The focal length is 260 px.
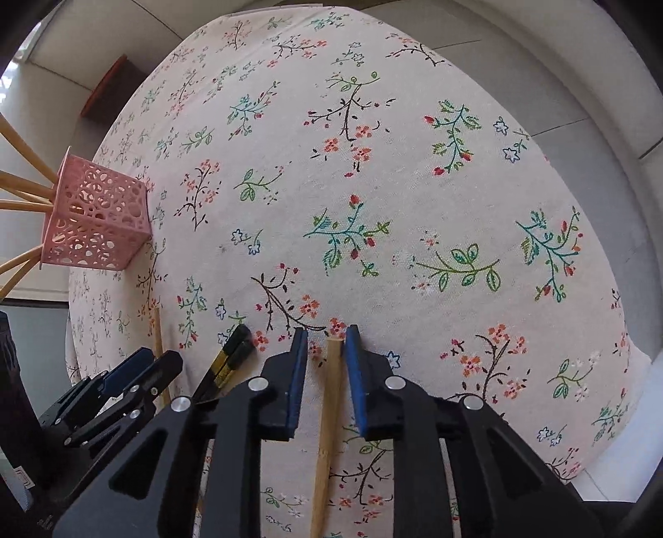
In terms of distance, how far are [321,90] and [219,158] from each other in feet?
0.291

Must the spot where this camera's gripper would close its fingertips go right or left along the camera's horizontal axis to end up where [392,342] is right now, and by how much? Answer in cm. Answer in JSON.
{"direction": "right", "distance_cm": 3.0}

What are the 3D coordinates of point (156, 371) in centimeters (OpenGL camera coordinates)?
(-11.0, -6.3, -12.9)

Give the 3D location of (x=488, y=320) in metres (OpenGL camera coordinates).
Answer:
(0.077, -0.022, -0.103)

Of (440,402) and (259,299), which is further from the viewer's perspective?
(259,299)

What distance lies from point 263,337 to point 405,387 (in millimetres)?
89

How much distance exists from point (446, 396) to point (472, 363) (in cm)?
2.1

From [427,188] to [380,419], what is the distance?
10.6 cm

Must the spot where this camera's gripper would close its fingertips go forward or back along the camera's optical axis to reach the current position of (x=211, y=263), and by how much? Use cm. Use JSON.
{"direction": "forward", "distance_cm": 2.7}

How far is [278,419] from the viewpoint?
0.067m

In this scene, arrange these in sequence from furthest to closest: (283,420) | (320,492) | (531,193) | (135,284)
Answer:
(135,284) → (320,492) → (531,193) → (283,420)

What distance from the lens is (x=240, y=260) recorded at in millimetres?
149

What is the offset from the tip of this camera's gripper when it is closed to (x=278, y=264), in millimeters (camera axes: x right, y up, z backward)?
(-28, 42, -11)

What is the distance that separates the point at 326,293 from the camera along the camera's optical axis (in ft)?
0.427

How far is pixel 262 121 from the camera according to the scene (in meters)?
0.155

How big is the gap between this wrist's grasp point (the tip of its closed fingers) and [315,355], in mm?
10

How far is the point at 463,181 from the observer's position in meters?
0.111

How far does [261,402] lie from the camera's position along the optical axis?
0.072m

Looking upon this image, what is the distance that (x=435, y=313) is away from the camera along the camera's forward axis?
112 mm

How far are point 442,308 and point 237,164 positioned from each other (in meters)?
0.155

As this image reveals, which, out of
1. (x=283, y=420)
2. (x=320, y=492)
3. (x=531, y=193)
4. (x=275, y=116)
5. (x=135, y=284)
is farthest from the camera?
(x=135, y=284)

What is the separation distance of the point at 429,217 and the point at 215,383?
16.1 centimetres

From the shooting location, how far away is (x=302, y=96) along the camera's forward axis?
14.6 cm

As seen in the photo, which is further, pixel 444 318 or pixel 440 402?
pixel 444 318

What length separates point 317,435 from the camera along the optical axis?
125 millimetres

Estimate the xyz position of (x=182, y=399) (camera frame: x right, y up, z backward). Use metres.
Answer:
(-0.047, -0.041, -0.066)

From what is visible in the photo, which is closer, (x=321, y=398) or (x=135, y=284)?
(x=321, y=398)
